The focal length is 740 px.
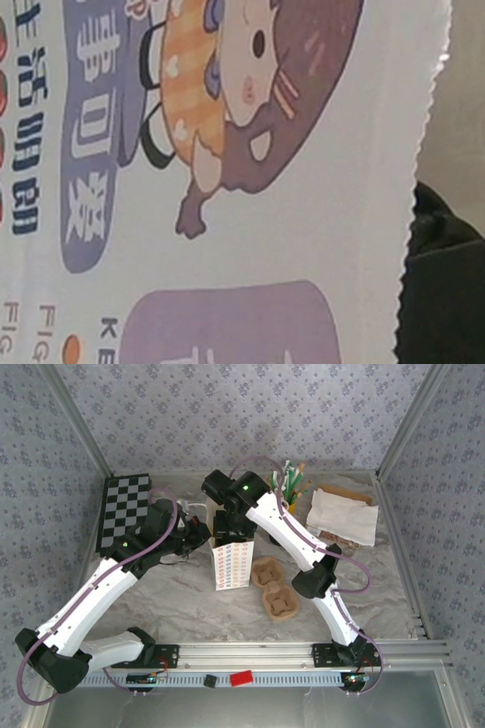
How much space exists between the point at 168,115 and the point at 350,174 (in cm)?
5.5

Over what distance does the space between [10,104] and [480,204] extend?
0.138m

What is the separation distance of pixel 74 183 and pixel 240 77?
0.063 meters

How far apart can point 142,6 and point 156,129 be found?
1.04 inches

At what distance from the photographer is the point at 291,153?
10.7cm

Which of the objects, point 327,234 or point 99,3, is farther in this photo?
point 99,3

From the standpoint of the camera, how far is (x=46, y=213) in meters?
0.181

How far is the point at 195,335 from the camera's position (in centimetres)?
12.4

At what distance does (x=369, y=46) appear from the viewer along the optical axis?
9.5 centimetres

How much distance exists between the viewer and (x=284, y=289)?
10.5 cm

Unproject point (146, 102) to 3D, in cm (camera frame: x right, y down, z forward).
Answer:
(-1.8, -1.5, 14.9)

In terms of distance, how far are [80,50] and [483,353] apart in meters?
0.117

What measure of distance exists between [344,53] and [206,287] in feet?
0.151

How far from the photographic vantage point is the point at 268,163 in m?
0.112

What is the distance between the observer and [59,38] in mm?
183

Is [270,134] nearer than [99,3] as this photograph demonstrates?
Yes

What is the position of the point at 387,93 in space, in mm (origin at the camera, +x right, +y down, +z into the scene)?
(18, -11, 91)

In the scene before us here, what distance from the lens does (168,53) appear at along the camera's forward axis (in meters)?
0.144

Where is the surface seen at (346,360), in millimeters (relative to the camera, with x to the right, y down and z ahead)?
(13, 22, 90)

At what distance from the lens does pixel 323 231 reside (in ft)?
0.323
